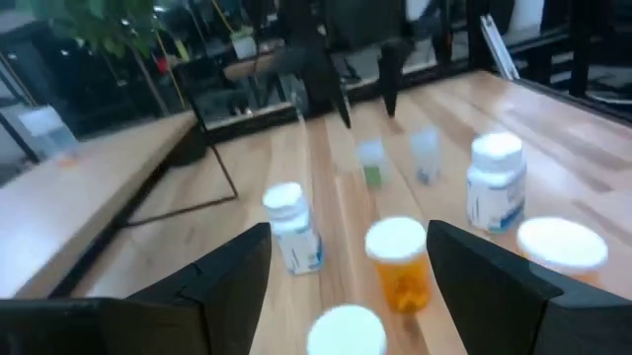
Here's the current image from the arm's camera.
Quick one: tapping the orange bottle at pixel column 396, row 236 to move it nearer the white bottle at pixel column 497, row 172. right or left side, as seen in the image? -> left
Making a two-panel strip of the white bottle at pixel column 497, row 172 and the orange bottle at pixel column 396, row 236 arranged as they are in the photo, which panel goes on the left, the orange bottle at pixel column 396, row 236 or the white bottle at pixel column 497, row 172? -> the orange bottle
